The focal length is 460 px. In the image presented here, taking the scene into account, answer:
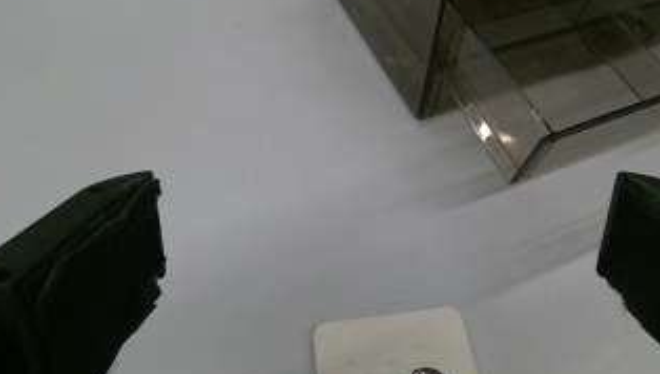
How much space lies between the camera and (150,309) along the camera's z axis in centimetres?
8.8

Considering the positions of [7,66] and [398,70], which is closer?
[398,70]

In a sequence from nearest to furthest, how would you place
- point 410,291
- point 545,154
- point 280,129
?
point 545,154 → point 410,291 → point 280,129

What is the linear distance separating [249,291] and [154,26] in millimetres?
178

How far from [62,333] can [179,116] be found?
184 mm

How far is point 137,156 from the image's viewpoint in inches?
8.77

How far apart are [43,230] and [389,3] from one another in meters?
0.188

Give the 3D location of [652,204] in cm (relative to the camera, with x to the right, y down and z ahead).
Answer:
(5.7, 0.3, 7.8)

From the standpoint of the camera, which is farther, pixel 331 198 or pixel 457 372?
pixel 331 198

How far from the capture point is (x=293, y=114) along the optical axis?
0.235 m

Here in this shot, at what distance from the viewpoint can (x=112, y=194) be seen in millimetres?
81

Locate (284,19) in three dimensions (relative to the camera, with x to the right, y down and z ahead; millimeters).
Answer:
(-27, -100, 274)

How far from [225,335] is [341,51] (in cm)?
16.4

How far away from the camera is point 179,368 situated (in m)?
0.170

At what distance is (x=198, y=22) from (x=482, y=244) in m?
0.206

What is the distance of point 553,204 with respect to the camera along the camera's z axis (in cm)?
20.3

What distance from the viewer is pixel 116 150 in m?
0.225

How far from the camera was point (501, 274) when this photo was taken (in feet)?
0.611

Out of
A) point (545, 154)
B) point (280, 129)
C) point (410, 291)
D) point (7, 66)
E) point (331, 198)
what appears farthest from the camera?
point (7, 66)

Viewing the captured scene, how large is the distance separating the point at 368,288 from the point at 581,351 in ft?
0.277

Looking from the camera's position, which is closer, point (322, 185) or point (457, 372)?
point (457, 372)

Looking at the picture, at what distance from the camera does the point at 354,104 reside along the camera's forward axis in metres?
0.238

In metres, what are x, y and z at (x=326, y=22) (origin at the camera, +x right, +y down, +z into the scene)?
(-0.002, -0.099, 0.273)
